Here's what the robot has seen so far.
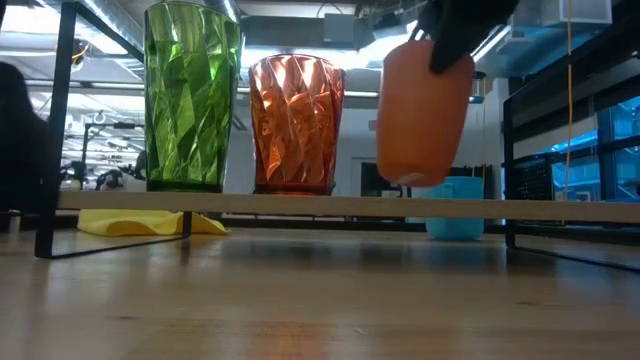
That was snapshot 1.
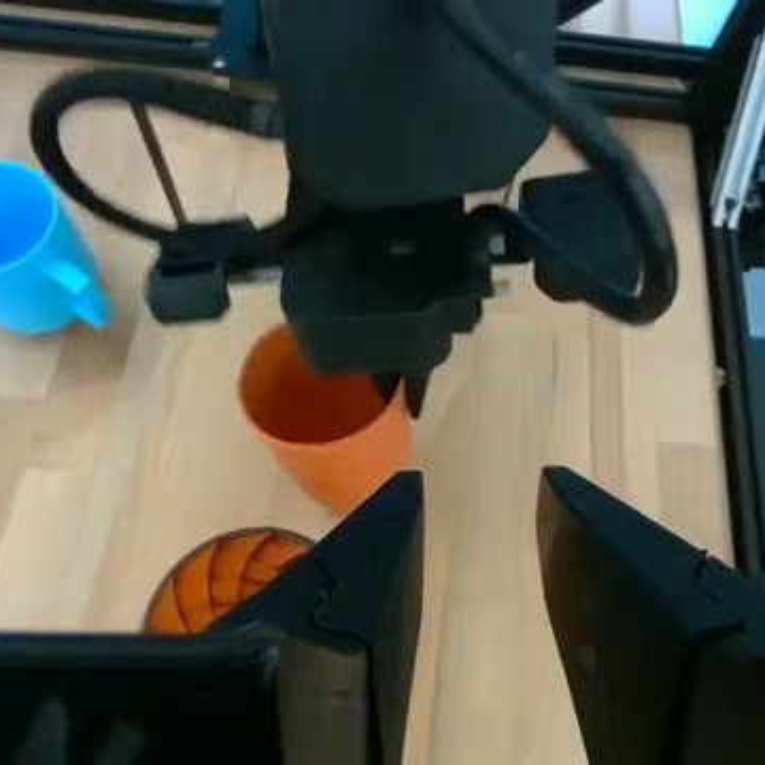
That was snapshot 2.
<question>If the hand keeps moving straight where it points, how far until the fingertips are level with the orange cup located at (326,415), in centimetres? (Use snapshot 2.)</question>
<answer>24.5 cm.</answer>
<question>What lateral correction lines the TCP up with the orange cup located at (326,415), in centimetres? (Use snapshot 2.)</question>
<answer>Left by 5.3 cm.</answer>
